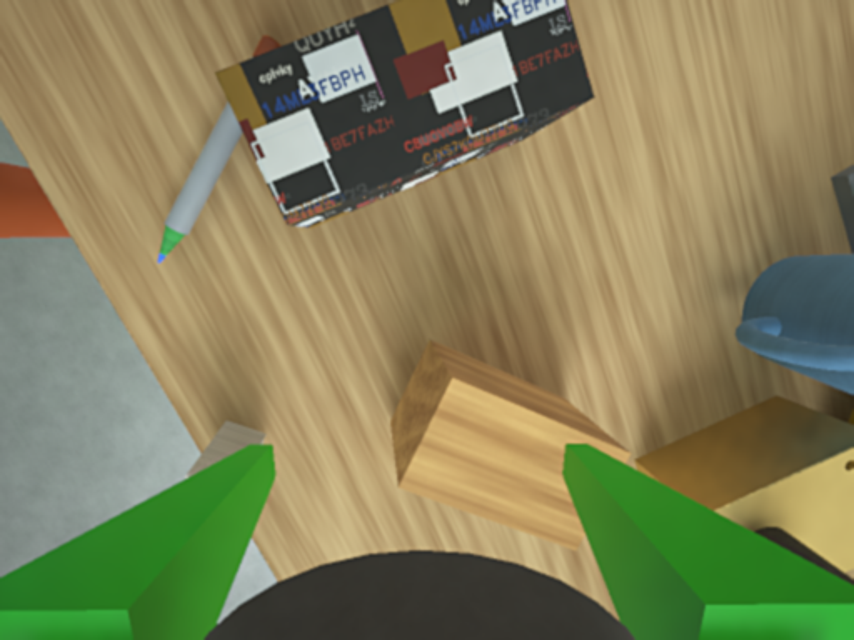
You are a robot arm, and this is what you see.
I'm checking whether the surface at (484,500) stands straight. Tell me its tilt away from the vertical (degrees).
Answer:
90
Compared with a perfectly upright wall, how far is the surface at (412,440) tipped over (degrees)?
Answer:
1
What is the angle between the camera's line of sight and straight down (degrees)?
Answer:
14
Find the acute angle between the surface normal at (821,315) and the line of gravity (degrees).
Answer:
87
